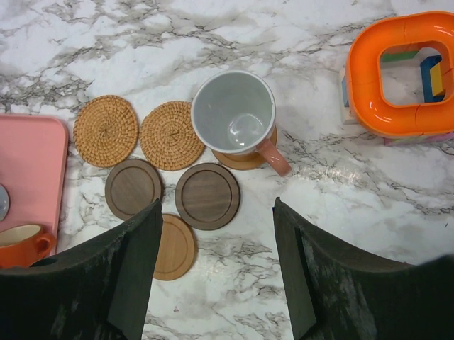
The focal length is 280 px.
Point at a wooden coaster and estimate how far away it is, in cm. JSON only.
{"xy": [207, 191], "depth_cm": 37.1}
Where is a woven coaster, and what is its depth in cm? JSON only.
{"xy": [106, 127], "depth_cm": 40.8}
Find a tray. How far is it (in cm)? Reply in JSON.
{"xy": [33, 141], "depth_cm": 43.6}
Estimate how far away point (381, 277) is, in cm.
4.4
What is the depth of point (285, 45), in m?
0.369
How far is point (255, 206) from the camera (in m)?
0.363
